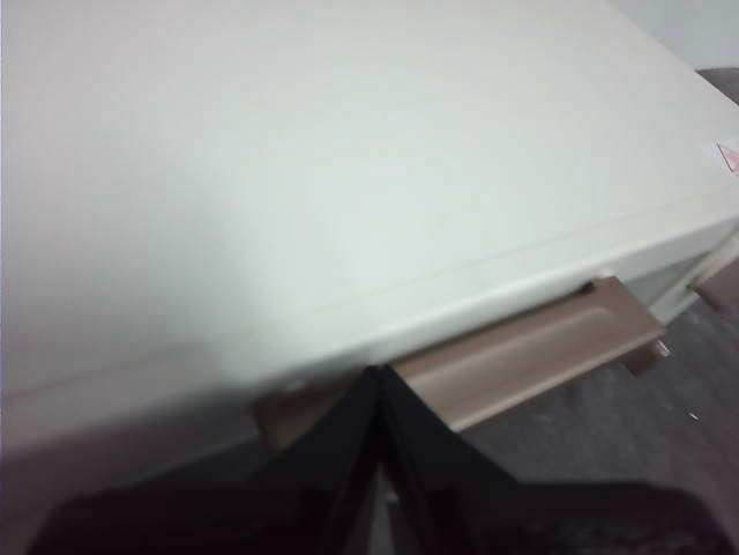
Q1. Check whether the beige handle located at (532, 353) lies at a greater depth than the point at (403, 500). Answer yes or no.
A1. Yes

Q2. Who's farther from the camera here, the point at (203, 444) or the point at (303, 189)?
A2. The point at (303, 189)

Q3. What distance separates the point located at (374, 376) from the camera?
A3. 122 mm

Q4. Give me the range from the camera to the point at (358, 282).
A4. 150 mm

